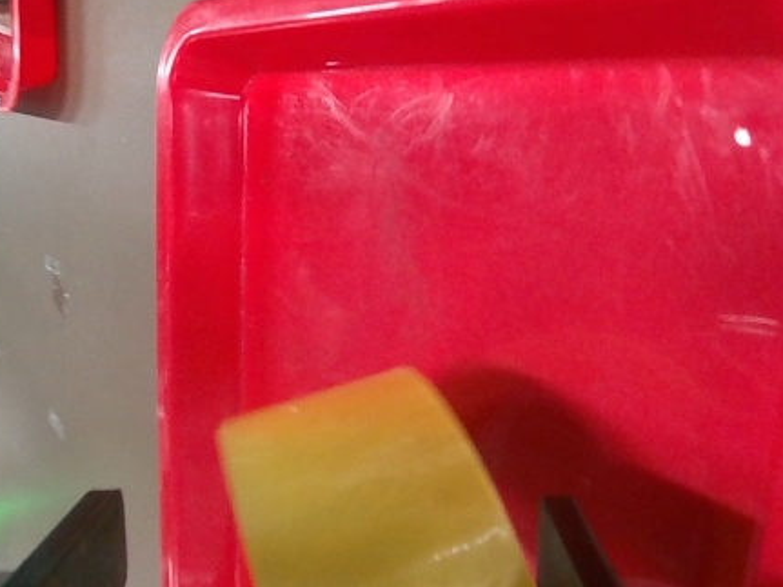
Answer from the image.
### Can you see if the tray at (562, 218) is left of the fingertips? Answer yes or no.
no

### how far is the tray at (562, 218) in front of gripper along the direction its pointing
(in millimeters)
Around 21 mm to go.

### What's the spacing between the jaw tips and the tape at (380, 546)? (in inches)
Approximately 1 in.

